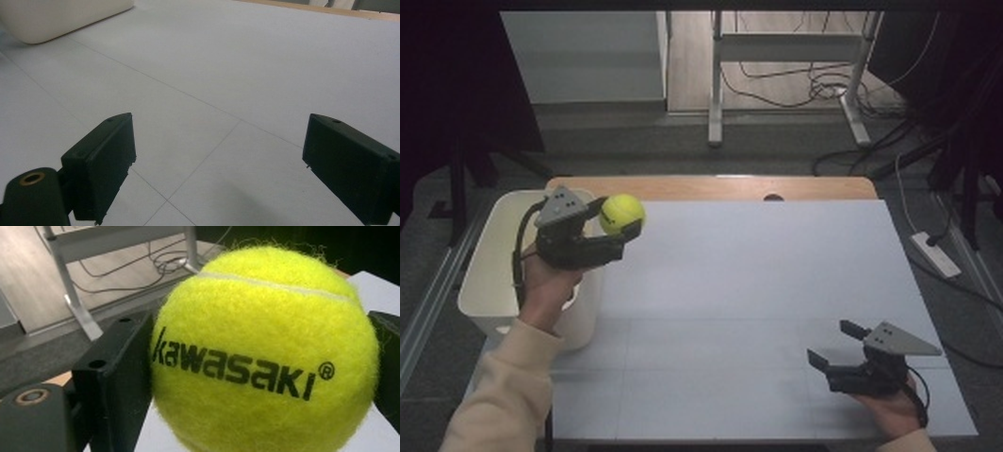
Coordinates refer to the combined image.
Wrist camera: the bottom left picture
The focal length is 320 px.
Any idea how far point column 67, row 296 is from point column 44, row 251 in feet?
approximately 3.0 feet
How far off is the tennis ball at column 266, row 360 from whoever took this picture in feet?
approximately 0.3 feet
Depth to point column 167, row 273, please. In feet, please.
approximately 7.2 feet
Which one is farther, camera-wise: point column 79, row 381 or point column 67, row 257?
point column 67, row 257
which of point column 44, row 251 and point column 67, row 296 does the camera see from farther away
point column 44, row 251
Does point column 86, row 382 sit beyond the 0.3 feet mark from the camera? True or false?
false
Please tell me the depth of point column 186, row 265 as seen from the camera. In feet, please.
approximately 7.2 feet
need distance the tennis ball at column 266, row 360 to point column 67, row 257
In feet, please.
approximately 5.9 feet
